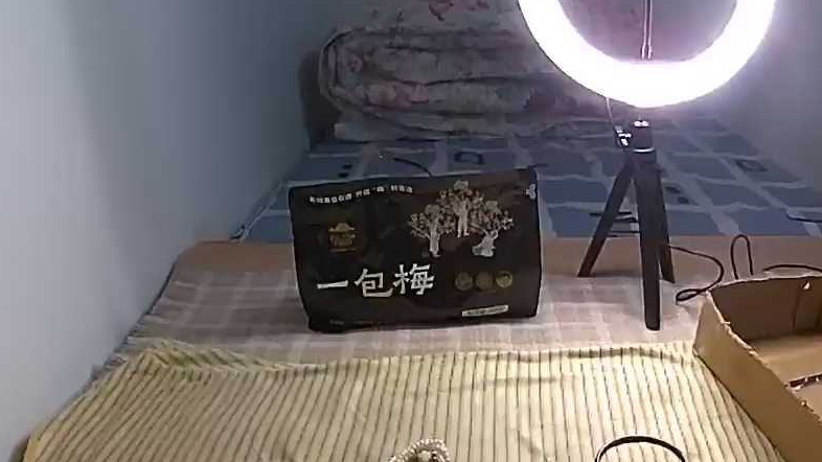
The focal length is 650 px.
The black snack bag less wide than 100 mm? Return a boolean. False
I want to know how far the black snack bag at (386, 251) is from the tripod at (642, 170). Give it in mm. Reply in plain English. It comes to 267 mm.
The black snack bag length? Give it in mm. Reply in plain English. Looks like 235 mm.
